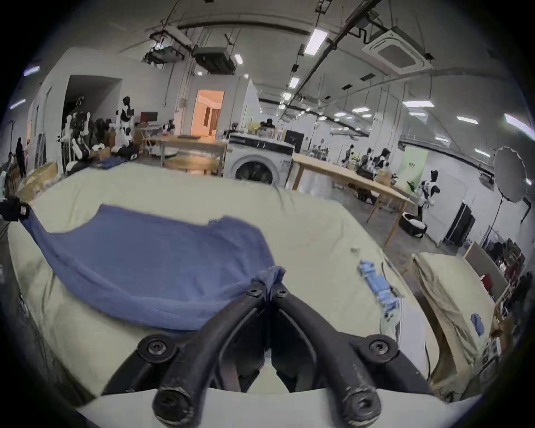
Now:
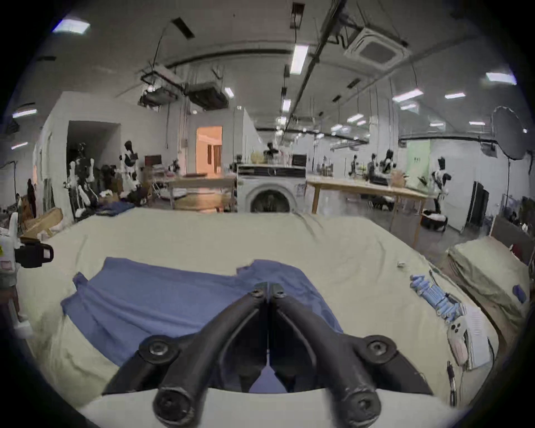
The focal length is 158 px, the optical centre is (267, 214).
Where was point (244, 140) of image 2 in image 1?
[244, 109]
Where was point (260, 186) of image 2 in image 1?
[248, 156]
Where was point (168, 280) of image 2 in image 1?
[153, 224]
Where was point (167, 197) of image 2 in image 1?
[158, 154]
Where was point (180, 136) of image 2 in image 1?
[180, 96]
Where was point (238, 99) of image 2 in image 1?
[246, 67]
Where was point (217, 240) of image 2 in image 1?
[198, 198]
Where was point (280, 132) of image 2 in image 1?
[283, 106]
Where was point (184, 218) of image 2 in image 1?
[172, 177]
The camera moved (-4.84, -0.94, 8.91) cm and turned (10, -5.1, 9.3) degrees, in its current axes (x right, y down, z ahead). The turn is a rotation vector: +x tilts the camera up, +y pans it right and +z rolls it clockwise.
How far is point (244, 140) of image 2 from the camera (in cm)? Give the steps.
Same point in image 1: (244, 109)
Lens distortion: too large to triangulate
Estimated depth ≈ 598.2 cm
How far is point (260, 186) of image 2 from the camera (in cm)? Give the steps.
Same point in image 1: (248, 156)
Lens distortion: small
Without the rotation = (248, 156) rotated by (-10, 5.1, -9.3) degrees = (256, 188)
Disparity in x = 256 - 260 = -4 px, too small to triangulate
Estimated depth ≈ 130.1 cm
